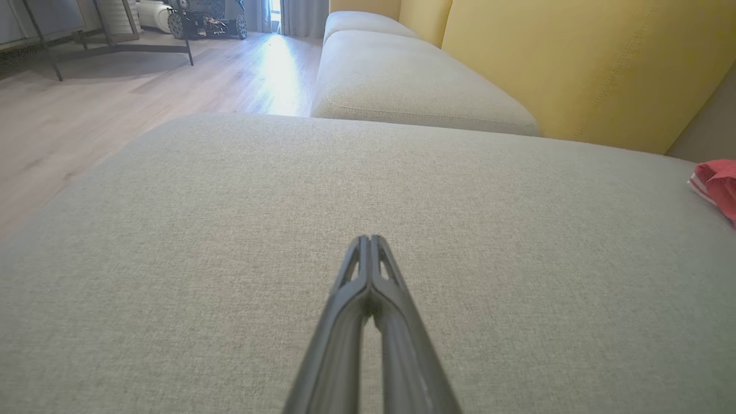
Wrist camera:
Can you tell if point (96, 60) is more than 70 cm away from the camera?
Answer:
yes
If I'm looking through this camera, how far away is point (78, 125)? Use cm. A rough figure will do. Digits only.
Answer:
109
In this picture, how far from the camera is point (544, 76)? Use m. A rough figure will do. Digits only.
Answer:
0.73
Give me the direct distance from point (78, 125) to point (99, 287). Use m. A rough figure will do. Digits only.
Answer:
1.42
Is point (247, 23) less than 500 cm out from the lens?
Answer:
yes
